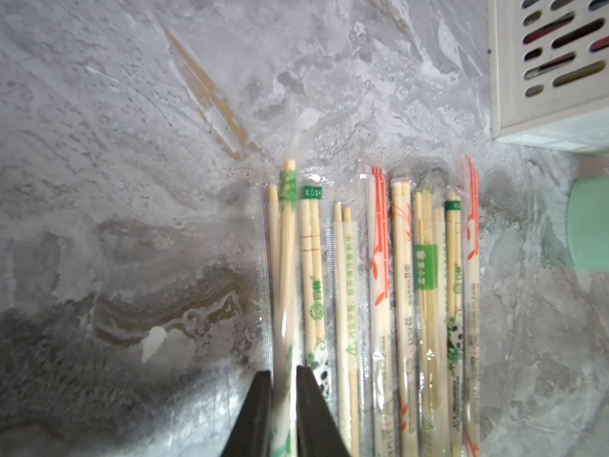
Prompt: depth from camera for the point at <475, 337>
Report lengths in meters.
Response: 0.195 meters

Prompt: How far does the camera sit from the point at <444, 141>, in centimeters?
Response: 18.6 centimeters

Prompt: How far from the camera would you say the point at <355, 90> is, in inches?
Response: 5.7 inches

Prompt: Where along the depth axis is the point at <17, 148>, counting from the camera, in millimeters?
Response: 71 millimeters

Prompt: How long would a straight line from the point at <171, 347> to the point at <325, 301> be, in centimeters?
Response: 7.2 centimeters

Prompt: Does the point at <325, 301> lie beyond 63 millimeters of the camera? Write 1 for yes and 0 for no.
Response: 1

